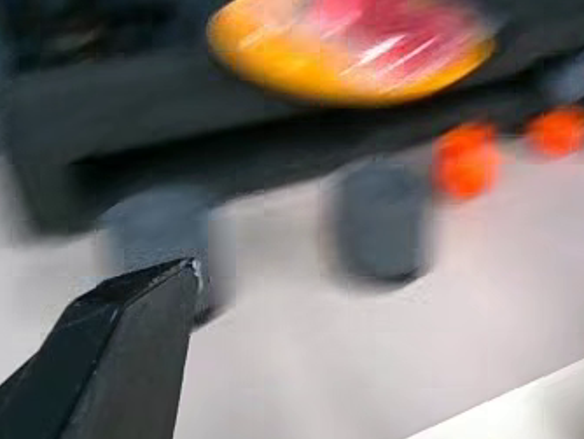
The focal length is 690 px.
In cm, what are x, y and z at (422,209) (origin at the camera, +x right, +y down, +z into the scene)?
(7.3, -0.6, 38.3)

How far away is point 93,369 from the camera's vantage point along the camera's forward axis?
0.071 m

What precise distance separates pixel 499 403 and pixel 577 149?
0.270 meters

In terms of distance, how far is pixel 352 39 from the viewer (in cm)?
46.0

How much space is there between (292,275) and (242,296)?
0.113 feet

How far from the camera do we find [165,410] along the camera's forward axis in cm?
9.2

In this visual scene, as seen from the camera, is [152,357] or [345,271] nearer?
[152,357]

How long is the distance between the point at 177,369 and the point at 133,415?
19mm

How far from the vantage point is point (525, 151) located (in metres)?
0.527

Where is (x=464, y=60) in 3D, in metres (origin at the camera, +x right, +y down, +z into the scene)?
(0.115, -0.106, 0.455)

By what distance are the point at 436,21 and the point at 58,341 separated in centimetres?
43.6

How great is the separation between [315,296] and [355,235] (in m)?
0.048

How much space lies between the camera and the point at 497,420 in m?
0.316

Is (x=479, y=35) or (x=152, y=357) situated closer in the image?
(x=152, y=357)

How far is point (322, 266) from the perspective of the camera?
16.97 inches

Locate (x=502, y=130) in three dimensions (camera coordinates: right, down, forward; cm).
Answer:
(16.1, -6.8, 51.7)

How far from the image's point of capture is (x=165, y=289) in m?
0.094

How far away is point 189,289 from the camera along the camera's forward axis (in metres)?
0.107

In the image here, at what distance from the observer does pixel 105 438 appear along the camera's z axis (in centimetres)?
7.1
